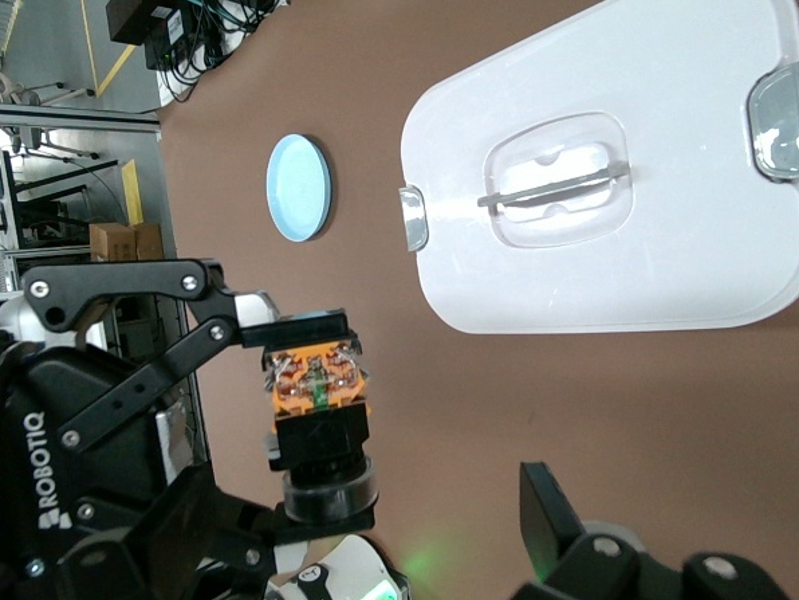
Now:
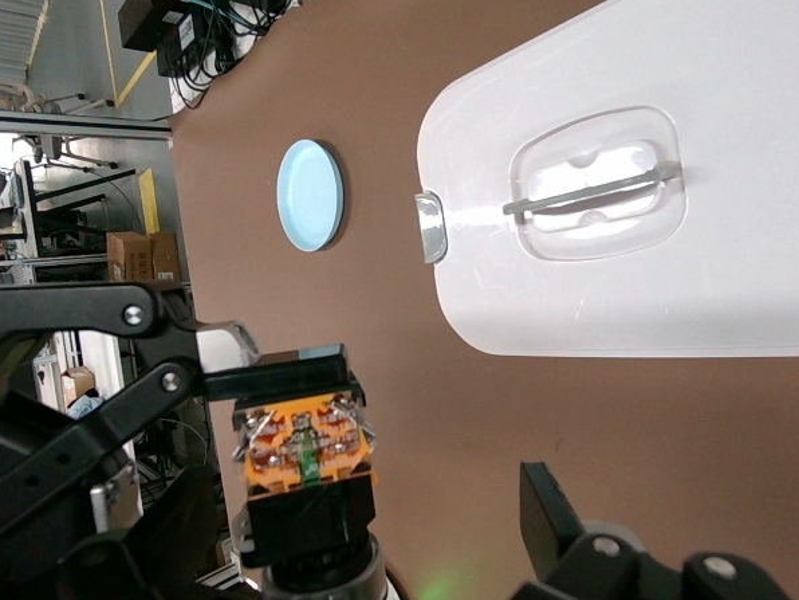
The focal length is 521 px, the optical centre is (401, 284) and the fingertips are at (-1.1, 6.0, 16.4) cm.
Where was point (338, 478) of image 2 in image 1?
[341, 405]
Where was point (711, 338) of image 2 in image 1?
[656, 314]
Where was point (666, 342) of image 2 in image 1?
[620, 318]
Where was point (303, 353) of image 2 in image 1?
[314, 314]
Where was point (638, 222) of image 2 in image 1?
[594, 214]
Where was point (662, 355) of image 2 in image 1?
[615, 328]
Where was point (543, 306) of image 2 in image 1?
[513, 289]
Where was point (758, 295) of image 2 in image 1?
[691, 276]
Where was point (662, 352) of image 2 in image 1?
[615, 326]
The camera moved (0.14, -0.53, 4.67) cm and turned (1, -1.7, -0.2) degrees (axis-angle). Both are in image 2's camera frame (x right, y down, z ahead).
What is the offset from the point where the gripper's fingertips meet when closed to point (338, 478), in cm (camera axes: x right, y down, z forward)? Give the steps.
In image 1: (341, 405)
Lens distortion: small
With the camera's turn undone = (341, 405) rotated by (-1, 1.7, 0.2) degrees = (356, 414)
Shift in y = 414 − 478 = -64 px
Pixels from centre = 414 − 284 = 130 px
Depth = (focal length × move down − pixels from centre × move ahead) ÷ shift = (521 × (-0.53) − 130 × 4.67) ÷ (-64) = (-276.13 − 607.1) ÷ (-64) = -883.23 ÷ (-64) = 13.8 cm
Right of the camera = (x − centre x) × depth ÷ focal length = (338 − 401) × 13.8 ÷ 521 = -1.7 cm
Down from the camera = (y − centre y) × depth ÷ focal length = (478 − 284) × 13.8 ÷ 521 = 5.1 cm
From the fingertips = (right, down, depth) − fingertips = (-1.7, 5.1, 13.8) − (-1.1, 6.0, 16.4) = (-0.6, -0.9, -2.6) cm
Between the fingers? maybe
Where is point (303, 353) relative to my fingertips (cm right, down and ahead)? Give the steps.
In image 1: (314, 314)
Lens distortion: small
With the camera's turn undone = (314, 314) rotated by (-1, 1.7, 0.2) degrees = (330, 323)
Shift in y = 323 − 353 = -30 px
Pixels from centre = 323 − 284 = 39 px
Depth = (focal length × move down − pixels from centre × move ahead) ÷ shift = (521 × (-0.53) − 39 × 4.67) ÷ (-30) = (-276.13 − 182.13) ÷ (-30) = -458.26 ÷ (-30) = 15.3 cm
Right of the camera = (x − centre x) × depth ÷ focal length = (303 − 401) × 15.3 ÷ 521 = -2.9 cm
Down from the camera = (y − centre y) × depth ÷ focal length = (353 − 284) × 15.3 ÷ 521 = 2.0 cm
From the fingertips = (right, down, depth) − fingertips = (-2.9, 2.0, 15.3) − (-1.1, 6.0, 16.4) = (-1.8, -4.0, -1.1) cm
Between the fingers? no
